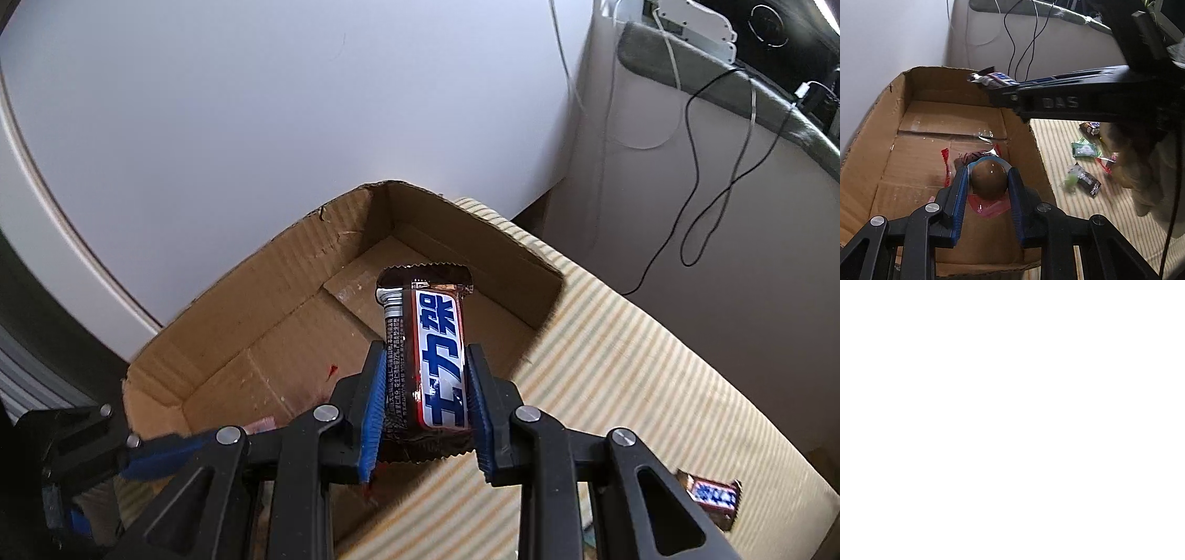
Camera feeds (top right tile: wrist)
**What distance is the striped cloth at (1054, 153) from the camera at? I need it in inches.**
Its depth is about 10.6 in.

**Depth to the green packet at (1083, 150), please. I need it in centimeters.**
I'd say 27.9 cm.

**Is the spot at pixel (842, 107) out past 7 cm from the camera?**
Yep

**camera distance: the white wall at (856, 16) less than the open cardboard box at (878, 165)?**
Yep

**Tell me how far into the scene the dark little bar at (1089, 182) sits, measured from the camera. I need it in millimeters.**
235 mm or so.

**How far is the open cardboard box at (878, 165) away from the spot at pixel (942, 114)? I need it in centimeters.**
About 12.7 cm apart.

